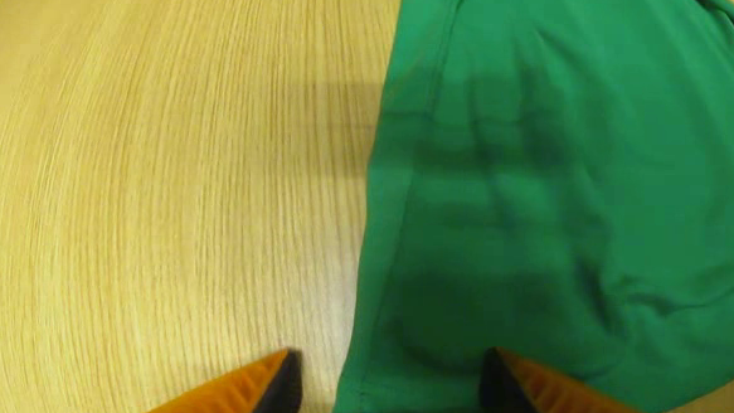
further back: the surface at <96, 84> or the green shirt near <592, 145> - The surface at <96, 84>.
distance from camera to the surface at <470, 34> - 18.0 centimetres.
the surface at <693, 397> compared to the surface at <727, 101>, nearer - The surface at <693, 397>.
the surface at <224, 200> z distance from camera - 17.0 centimetres.
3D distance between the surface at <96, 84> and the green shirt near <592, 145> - 27.8 centimetres.
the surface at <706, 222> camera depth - 13.9 centimetres.
